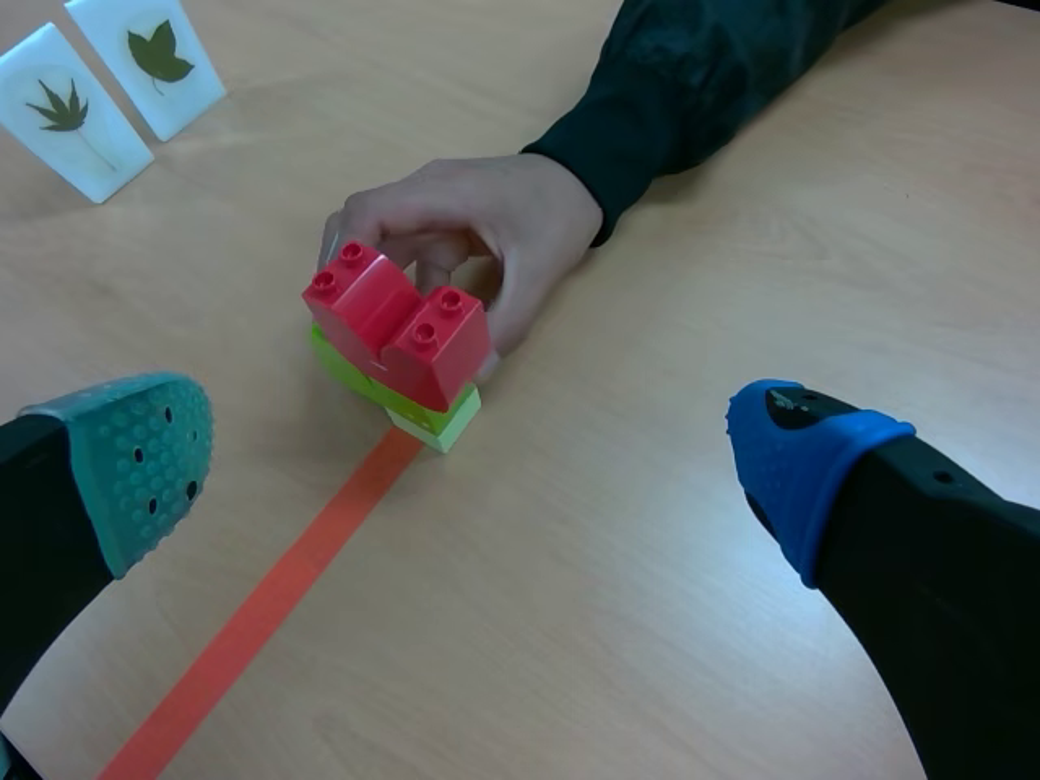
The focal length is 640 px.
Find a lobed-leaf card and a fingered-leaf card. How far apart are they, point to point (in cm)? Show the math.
Lobed-leaf card: at (158, 54), depth ≈ 40.6 cm
Fingered-leaf card: at (72, 111), depth ≈ 37.7 cm
Gap in the image plane ≈ 6.1 cm
Depth gap = 40.6 - 37.7 = 2.9 cm
Straight-line distance = √(gap in the image plane² + depth gap²) = √(6.1² + 2.9²) = 6.8 cm
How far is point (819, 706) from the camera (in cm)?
25.2
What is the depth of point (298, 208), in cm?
40.5
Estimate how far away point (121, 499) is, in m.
0.090
